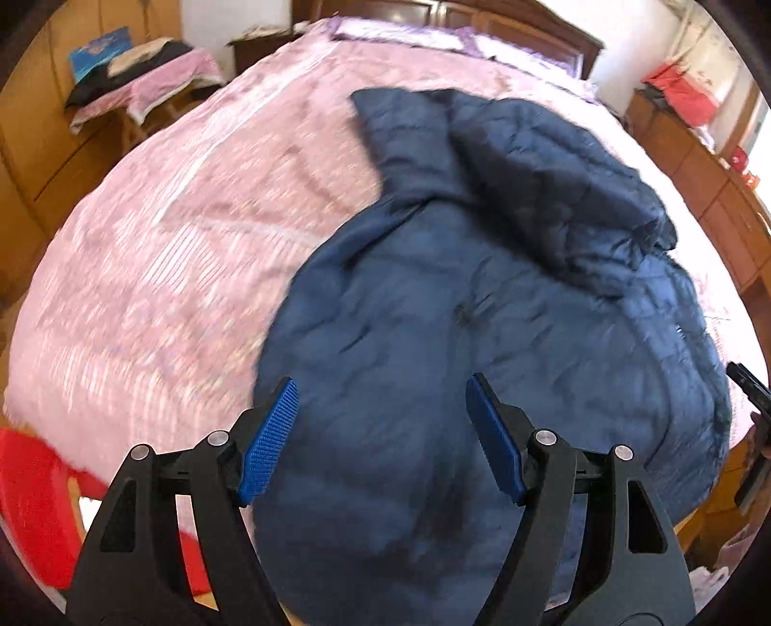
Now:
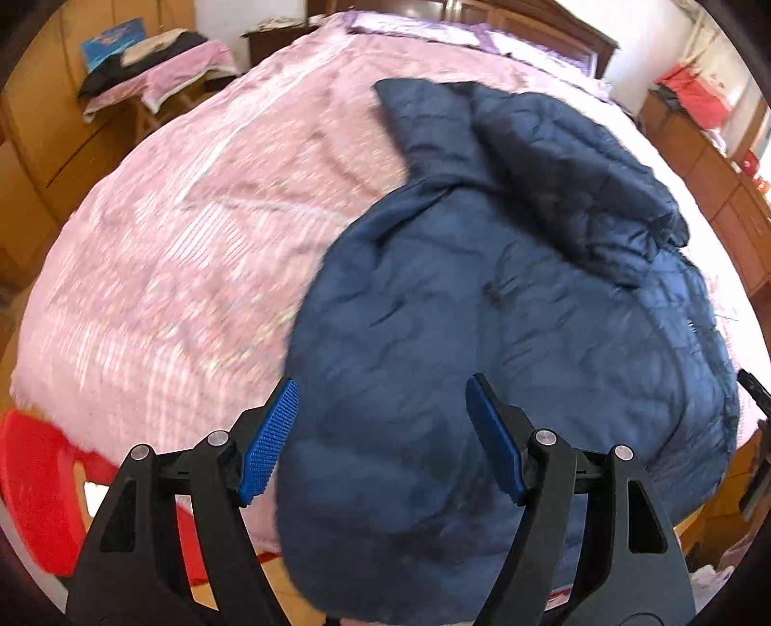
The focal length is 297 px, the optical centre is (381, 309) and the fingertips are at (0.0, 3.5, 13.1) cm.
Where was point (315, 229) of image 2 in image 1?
[285, 252]
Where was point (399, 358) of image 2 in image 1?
[366, 386]
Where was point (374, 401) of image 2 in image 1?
[343, 428]
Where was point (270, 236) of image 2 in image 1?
[242, 259]
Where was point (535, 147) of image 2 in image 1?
[510, 159]
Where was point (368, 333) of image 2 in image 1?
[337, 360]
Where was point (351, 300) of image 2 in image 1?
[319, 327]
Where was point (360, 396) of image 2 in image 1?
[329, 423]
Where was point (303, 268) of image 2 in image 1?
[273, 292]
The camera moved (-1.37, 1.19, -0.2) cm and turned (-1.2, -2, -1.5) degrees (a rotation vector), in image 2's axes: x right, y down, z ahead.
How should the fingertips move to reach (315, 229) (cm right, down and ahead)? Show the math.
Match in image 1: (285, 252)
Lens distortion: too large to triangulate
Depth by eye ≈ 23.6 cm
Right of the camera ≈ -5.5 cm
Down from the camera ≈ -6.6 cm
From the fingertips = (right, down, depth) − fingertips = (-5.5, -6.6, 23.6) − (0.0, 3.5, 13.1) = (-5.5, -10.1, 10.5) cm
Would the fingertips close on that exact spot? no
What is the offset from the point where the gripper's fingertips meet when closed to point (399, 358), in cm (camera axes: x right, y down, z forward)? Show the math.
Match in image 1: (366, 386)
Lens distortion: small
Without the rotation = (366, 386) rotated by (1.2, 2, 1.5) degrees = (375, 379)
Shift in x = 375 − 399 = -24 px
Pixels from centre = 375 − 381 = -6 px
Depth = (focal length × move right − pixels from centre × move ahead) / shift = (297 × (-1.37) − (-6) × (-0.2)) / (-24) = (-406.89 − 1.2) / (-24) = -408.09 / (-24) = 17.0 cm
Right of the camera = (x − centre x) × depth / focal length = (399 − 381) × 17.0 / 297 = 1.0 cm
Down from the camera = (y − centre y) × depth / focal length = (358 − 309) × 17.0 / 297 = 2.8 cm
From the fingertips = (right, down, depth) − fingertips = (1.0, 2.8, 17.0) − (0.0, 3.5, 13.1) = (1.0, -0.7, 3.9) cm
Would the fingertips close on that exact spot? no
